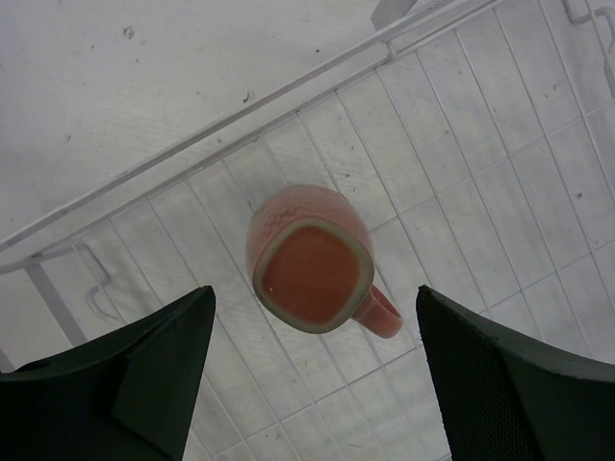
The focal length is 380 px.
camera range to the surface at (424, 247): 11 inches
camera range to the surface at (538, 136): 11 inches
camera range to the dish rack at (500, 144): 11 inches
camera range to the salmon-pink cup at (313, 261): 6 inches
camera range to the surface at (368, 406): 12 inches
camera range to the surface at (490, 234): 11 inches
